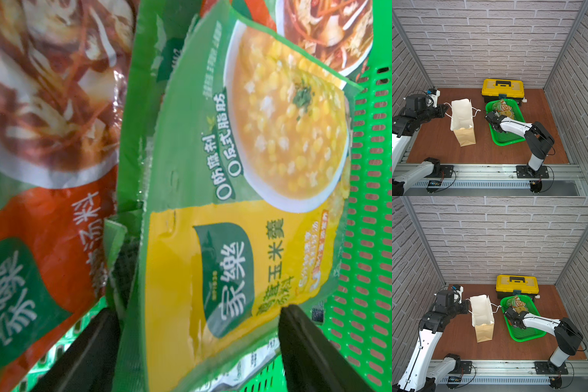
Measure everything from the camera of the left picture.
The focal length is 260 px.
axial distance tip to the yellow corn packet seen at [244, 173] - 0.9 inches
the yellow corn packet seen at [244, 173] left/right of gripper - right
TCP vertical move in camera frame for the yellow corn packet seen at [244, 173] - up
